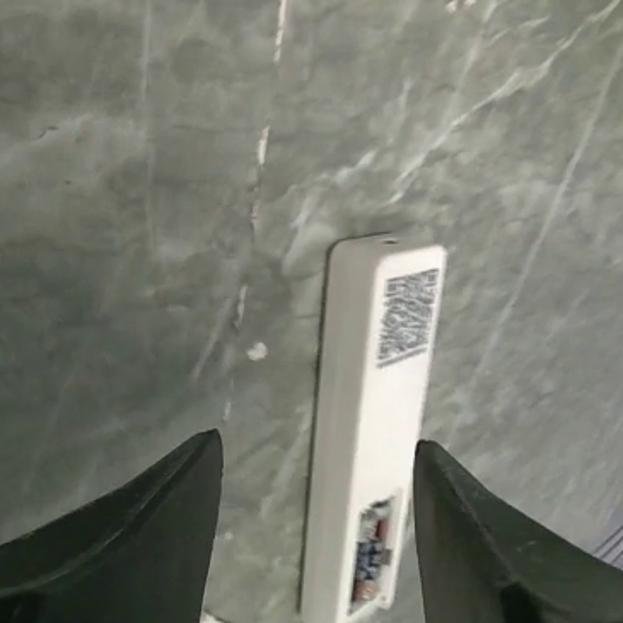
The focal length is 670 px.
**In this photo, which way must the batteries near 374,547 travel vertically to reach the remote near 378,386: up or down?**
Up

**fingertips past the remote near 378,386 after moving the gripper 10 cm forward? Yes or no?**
Yes

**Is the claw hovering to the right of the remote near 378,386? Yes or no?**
No

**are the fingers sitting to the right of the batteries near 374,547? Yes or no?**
No

